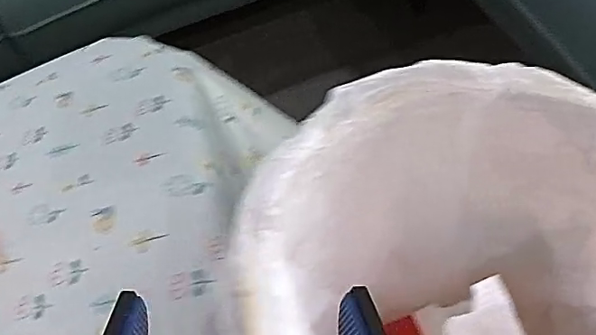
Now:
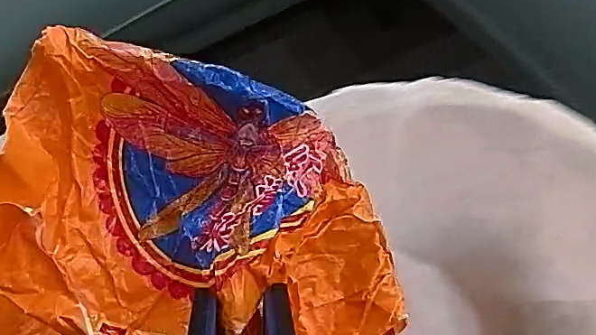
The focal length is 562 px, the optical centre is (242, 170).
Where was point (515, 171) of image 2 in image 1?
[580, 171]
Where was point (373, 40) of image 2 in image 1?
[399, 23]
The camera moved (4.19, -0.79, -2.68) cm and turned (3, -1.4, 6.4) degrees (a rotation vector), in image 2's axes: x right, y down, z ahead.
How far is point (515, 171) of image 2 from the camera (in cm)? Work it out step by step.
Match in image 1: (580, 171)
Lens distortion: too large to triangulate
Estimated depth ~ 31.4 cm
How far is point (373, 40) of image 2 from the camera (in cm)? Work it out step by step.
Match in image 1: (399, 23)
Lens distortion: too large to triangulate
Estimated depth ~ 109.2 cm
